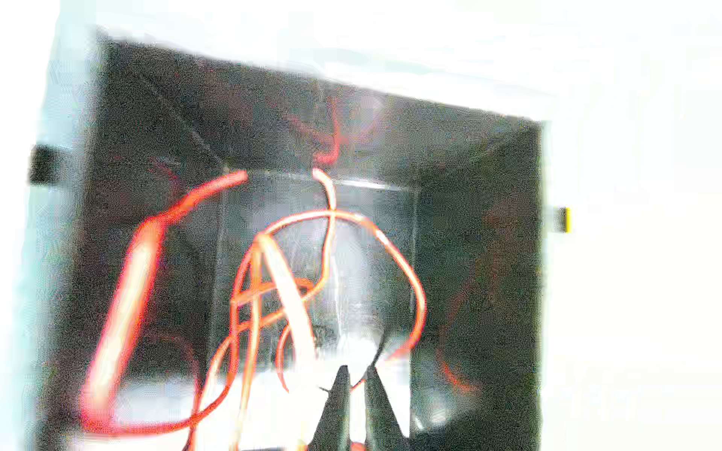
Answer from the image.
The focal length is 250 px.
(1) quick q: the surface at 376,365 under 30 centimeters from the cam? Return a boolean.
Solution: true
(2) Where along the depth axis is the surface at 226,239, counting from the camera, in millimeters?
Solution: The surface at 226,239 sits about 117 millimeters away.
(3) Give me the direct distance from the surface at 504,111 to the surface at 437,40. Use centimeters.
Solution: I'd say 11.6 centimeters.
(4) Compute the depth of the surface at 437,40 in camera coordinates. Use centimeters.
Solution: The camera is 15.1 centimeters from the surface at 437,40.
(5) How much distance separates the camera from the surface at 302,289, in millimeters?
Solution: The camera is 123 millimeters from the surface at 302,289.
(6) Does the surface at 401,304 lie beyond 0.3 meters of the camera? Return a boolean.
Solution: false
